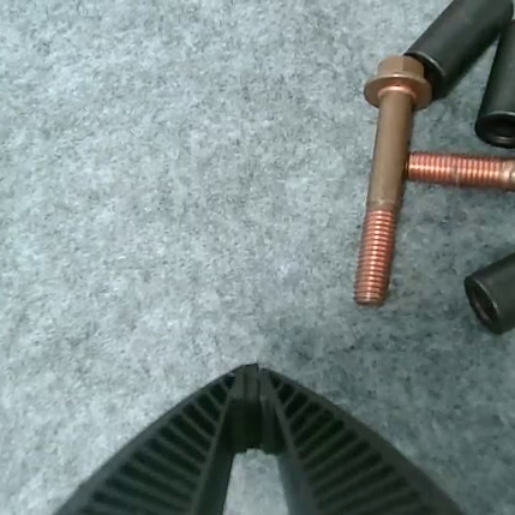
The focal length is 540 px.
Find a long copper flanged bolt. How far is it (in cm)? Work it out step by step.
Pixel: (397, 89)
Opposite edges: (356, 273), (406, 57)
Apparent span = sqrt((406 - 356)^2 + (273 - 57)^2) = 222 px
Actual span ≈ 6.6 cm
Distance = focal length * actual span / apparent span = 540 * 6.6 / 222 = 16.1 cm
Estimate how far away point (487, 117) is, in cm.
15.6
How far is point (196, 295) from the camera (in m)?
0.170
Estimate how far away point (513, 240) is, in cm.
15.9
